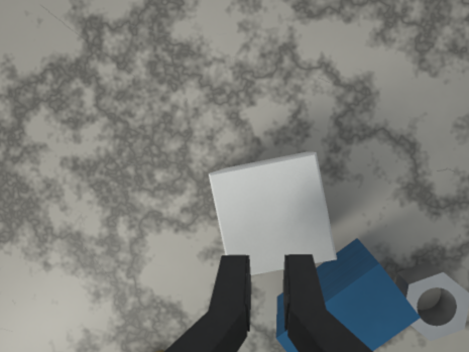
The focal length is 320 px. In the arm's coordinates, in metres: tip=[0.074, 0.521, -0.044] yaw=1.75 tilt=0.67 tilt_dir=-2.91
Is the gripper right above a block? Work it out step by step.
Block: pixel (273, 211)
Spot straight below the gripper: (269, 247)
Offset right in the image ≈ 0.002 m
Offset up in the image ≈ 0.015 m
Image right, in the arm's axes = (cos(yaw), sin(yaw)) = (cos(1.75), sin(1.75)) = (-0.178, 0.984)
Image up, in the arm's axes = (-sin(yaw), cos(yaw)) = (-0.984, -0.178)
Move = offset right × image right + offset up × image up = 0.002 × (-0.178, 0.984) + 0.015 × (-0.984, -0.178) = (-0.015, -0.001) m
Target = tip + move = (0.074, 0.521) + (-0.015, -0.001) = (0.059, 0.520) m
Length of the move = √((-0.015)² + (-0.001)²) = 0.015 m
Lined up (within 0.02 m)? 0.015 < 0.02, so yes
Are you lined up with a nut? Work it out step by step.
Nut: pixel (446, 307)
Spot straight below the gripper: (269, 247)
Offset right in the image ≈ 0.094 m
Offset up in the image ≈ -0.044 m
Image right, in the arm's axes = (cos(yaw), sin(yaw)) = (cos(1.75), sin(1.75)) = (-0.178, 0.984)
Image up, in the arm's axes = (-sin(yaw), cos(yaw)) = (-0.984, -0.178)
Move = offset right × image right + offset up × image up = 0.094 × (-0.178, 0.984) + (-0.044) × (-0.984, -0.178) = (0.027, 0.100) m
Target = tip + move = (0.074, 0.521) + (0.027, 0.100) = (0.101, 0.621) m
Length of the move = √(0.027² + 0.100²) = 0.104 m
Lined up (within 0.02 m)? 0.104 ≥ 0.02, so no
